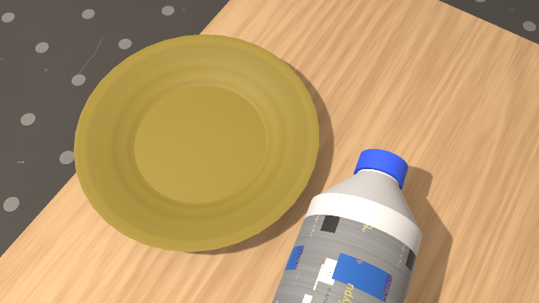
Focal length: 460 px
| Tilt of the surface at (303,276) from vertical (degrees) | 48 deg |
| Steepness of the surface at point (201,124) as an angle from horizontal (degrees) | 0 deg |
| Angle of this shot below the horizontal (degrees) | 64 deg |
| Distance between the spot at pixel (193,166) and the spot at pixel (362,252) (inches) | 5 in |
